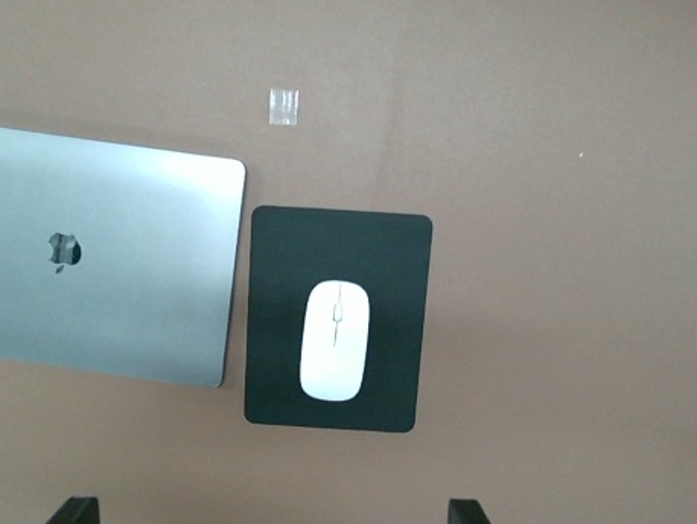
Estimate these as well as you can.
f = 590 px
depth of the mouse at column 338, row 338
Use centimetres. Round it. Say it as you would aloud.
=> Fifty-five centimetres
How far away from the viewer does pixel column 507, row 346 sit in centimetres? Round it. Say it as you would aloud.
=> Fifty-six centimetres
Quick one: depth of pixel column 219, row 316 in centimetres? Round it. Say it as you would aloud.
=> Fifty-four centimetres
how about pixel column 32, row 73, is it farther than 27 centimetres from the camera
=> Yes
